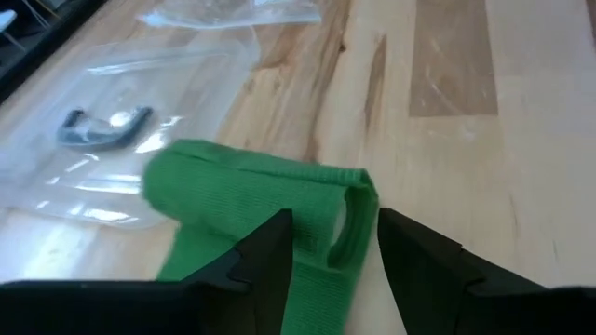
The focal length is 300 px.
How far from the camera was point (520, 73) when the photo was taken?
16.2 cm

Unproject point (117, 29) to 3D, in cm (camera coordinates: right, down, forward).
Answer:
(-25.2, -19.5, 41.2)

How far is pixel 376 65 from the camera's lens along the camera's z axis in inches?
7.94

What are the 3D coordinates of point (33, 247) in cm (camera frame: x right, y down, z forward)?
(-18.5, 5.3, 20.7)

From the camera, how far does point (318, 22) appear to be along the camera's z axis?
0.255 m

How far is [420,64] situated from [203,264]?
0.567ft

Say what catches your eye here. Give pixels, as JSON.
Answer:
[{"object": "bandage", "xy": [242, 194]}]

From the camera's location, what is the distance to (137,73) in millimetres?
311

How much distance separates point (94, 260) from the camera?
0.182m

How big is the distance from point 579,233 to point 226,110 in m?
0.208

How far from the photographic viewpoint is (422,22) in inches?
8.35

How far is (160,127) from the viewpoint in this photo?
0.789 ft

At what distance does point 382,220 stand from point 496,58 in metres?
0.141

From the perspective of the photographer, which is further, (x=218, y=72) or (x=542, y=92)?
(x=218, y=72)

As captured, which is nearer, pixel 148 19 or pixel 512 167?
pixel 512 167

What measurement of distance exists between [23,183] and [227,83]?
7.79 inches

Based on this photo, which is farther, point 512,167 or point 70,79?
point 70,79

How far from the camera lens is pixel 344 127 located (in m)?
0.180
